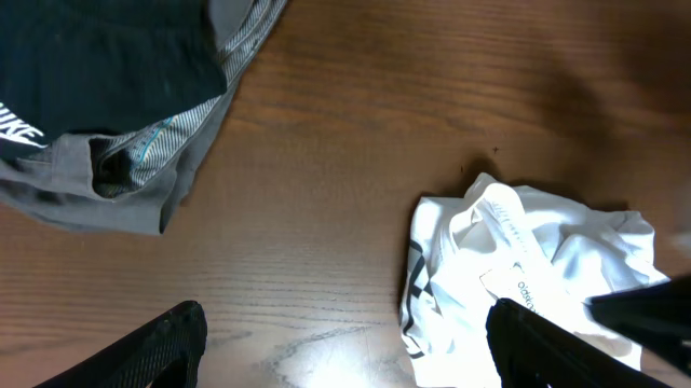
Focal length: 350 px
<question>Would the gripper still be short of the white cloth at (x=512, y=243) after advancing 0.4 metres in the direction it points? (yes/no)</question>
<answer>No</answer>
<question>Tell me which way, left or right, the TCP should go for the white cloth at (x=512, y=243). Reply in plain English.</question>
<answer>With respect to the fingers, the white cloth at (x=512, y=243) is located on the right.</answer>
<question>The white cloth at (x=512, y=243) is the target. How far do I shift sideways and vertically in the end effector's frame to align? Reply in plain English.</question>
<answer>Aligning the claw with the white cloth at (x=512, y=243) in gripper coordinates takes 0.127 metres right and 0.080 metres down.</answer>
